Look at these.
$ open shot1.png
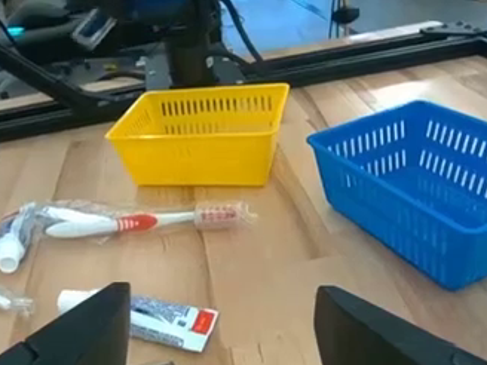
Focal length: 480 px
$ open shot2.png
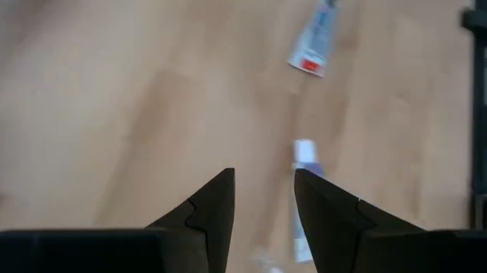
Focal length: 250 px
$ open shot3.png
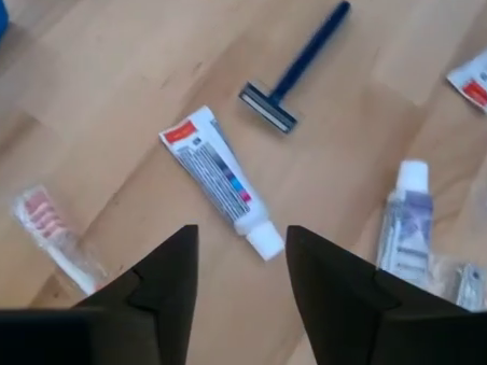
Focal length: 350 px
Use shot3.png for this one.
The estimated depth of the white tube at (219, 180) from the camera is twenty centimetres.
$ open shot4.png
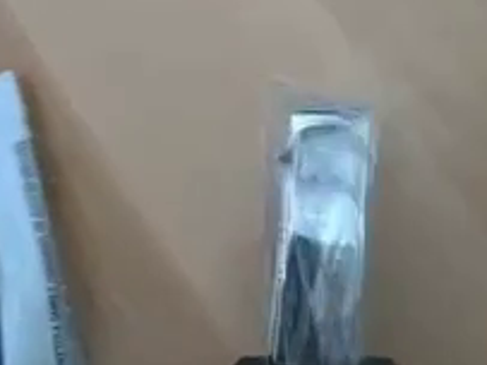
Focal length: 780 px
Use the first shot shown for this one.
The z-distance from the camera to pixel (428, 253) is thirty centimetres.
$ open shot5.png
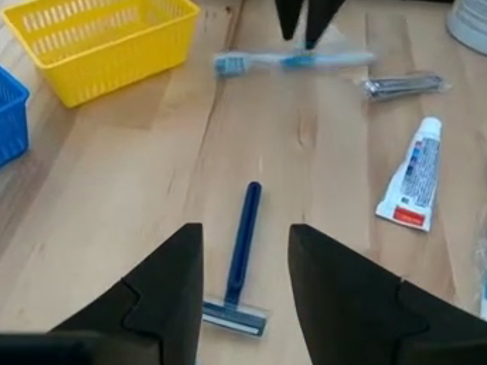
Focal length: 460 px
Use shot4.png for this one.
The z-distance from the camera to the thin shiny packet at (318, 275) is ten centimetres.
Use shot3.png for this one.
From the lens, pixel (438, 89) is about twenty-six centimetres away.
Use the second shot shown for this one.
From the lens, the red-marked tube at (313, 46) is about twenty-six centimetres away.
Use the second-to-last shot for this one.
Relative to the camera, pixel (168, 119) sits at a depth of twelve centimetres.
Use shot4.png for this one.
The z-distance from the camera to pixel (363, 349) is eleven centimetres.
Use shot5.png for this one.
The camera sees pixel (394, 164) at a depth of thirty-seven centimetres.
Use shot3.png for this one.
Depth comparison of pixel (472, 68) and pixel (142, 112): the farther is pixel (472, 68).
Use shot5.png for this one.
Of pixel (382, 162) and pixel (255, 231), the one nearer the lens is pixel (255, 231).
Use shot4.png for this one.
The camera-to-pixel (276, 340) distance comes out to ten centimetres.
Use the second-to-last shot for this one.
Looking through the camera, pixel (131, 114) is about twelve centimetres away.
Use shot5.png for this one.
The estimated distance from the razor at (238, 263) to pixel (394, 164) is sixteen centimetres.
